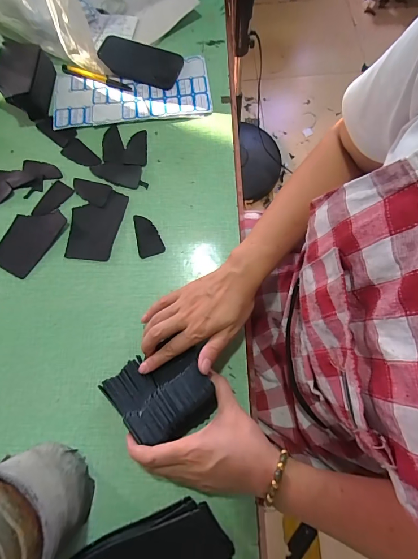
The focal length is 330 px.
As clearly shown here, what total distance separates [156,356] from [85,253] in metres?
0.186

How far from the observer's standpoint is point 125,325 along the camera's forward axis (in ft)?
1.451

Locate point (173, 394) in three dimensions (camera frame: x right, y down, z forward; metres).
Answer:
(-0.039, 0.121, 0.374)

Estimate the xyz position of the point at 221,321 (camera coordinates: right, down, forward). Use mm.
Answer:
(14, 45, 380)

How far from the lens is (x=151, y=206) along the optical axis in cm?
47.8

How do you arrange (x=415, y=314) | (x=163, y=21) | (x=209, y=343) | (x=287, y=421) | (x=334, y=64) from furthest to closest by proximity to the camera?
(x=334, y=64), (x=163, y=21), (x=287, y=421), (x=209, y=343), (x=415, y=314)

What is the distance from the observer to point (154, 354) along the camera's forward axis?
1.285 feet

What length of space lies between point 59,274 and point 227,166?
11.55 inches

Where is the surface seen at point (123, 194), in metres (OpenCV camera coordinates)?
(-0.129, -0.131, 0.481)

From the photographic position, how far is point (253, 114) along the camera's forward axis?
4.518ft

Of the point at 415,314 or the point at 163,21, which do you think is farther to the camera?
the point at 163,21

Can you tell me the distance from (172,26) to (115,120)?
0.222 meters

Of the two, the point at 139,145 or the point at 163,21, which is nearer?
the point at 139,145

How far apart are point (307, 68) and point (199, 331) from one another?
1.551 meters

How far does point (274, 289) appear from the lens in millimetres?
470

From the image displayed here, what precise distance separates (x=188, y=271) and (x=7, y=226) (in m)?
0.280

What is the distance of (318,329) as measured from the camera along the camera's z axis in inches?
12.89

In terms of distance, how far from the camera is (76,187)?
48.5cm

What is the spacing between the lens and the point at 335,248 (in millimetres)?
263

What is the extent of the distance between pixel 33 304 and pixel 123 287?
12.3 centimetres

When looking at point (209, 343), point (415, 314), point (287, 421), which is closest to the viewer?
point (415, 314)

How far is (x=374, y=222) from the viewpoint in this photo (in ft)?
0.729

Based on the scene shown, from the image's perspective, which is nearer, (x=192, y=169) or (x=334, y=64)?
(x=192, y=169)
